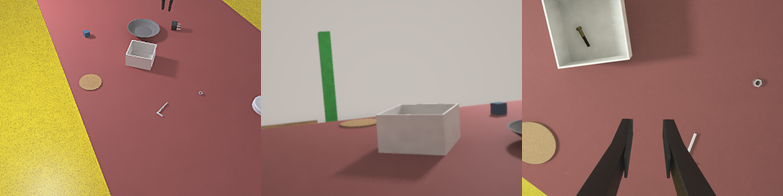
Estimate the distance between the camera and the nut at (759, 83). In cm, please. About 41.7 cm from the camera.
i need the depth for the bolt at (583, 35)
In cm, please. That's 38.5 cm.
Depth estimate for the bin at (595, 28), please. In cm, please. 38.9 cm from the camera.
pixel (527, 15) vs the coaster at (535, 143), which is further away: The coaster at (535, 143) lies farther out.
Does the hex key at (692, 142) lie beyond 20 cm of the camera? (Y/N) Y.
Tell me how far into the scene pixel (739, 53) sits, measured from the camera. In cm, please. Maybe 40.6 cm.
